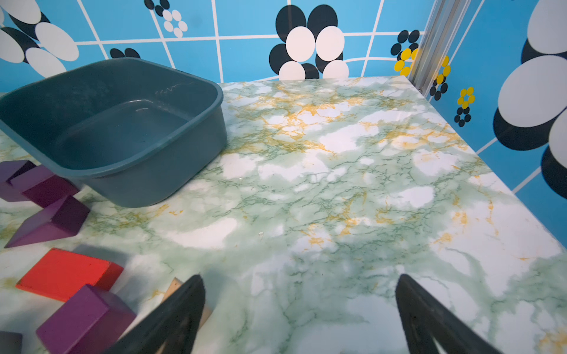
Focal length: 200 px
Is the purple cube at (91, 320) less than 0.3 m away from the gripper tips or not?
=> Yes.
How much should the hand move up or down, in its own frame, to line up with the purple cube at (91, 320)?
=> 0.043 m down.
